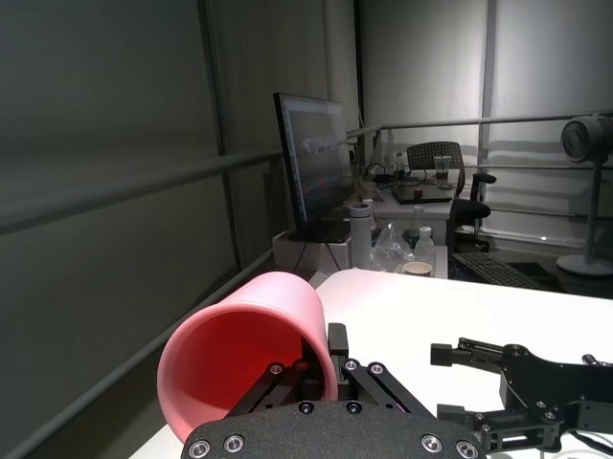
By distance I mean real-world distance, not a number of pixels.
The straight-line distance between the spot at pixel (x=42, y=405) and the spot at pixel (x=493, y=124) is two thousand nine hundred eight millimetres.
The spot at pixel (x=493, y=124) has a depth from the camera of two thousand six hundred sixty-six millimetres.
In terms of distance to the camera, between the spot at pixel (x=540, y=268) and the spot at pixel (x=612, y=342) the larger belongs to the spot at pixel (x=540, y=268).
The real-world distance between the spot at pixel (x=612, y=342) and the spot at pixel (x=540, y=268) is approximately seven hundred sixty-seven millimetres.
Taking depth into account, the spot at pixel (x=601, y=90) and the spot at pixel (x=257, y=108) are two thousand two hundred fifteen millimetres apart.
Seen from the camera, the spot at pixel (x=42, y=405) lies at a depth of seven hundred sixty-four millimetres.
